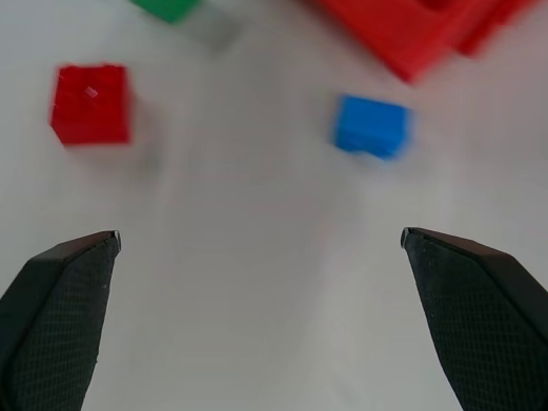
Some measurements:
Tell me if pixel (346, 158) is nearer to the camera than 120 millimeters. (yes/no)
No.
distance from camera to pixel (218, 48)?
247 millimeters.
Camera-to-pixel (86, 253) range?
80 millimeters.
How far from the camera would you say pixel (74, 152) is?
212 millimeters.
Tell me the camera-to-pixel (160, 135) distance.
220 millimeters.
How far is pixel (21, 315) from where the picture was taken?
60 millimeters.
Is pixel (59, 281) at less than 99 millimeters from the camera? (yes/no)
Yes.
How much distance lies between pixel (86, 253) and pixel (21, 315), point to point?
22 millimeters.
